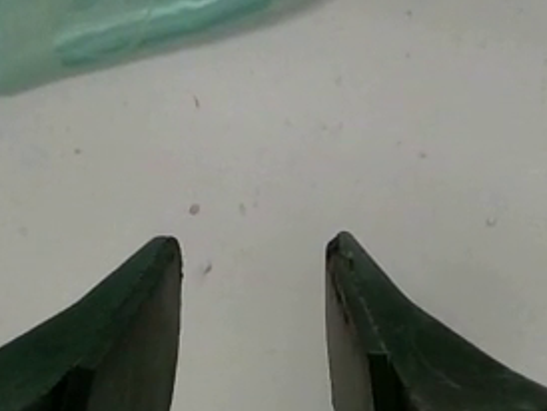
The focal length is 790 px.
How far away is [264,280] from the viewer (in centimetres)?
33.3

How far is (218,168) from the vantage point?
33.5cm

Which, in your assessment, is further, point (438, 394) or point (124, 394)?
point (124, 394)

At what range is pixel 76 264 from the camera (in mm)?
385

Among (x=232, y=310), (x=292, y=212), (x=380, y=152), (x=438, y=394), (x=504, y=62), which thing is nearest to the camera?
(x=438, y=394)

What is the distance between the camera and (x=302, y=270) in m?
0.322

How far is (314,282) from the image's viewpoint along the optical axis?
32.0cm

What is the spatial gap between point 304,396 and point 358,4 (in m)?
0.161

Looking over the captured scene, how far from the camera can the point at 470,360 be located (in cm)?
8.8

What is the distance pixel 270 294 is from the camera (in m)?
0.333

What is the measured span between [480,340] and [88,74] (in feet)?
0.679

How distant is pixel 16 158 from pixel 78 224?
1.91 inches

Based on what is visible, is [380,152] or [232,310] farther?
[232,310]

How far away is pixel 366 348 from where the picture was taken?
92 millimetres

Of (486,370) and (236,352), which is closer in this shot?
(486,370)

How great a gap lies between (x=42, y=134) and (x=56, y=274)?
0.227 feet

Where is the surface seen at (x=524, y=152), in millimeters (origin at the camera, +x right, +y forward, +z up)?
(86, 270, 18)

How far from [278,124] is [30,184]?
0.144 metres

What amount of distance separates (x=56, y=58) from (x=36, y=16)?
0.023 m

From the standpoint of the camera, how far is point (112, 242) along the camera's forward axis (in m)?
0.371

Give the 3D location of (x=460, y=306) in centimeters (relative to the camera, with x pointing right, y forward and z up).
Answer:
(6.7, 28.8, -3.6)

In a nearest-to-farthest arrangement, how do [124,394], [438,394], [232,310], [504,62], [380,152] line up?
[438,394], [124,394], [504,62], [380,152], [232,310]

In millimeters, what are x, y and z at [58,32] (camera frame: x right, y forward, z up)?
(-99, 361, 80)
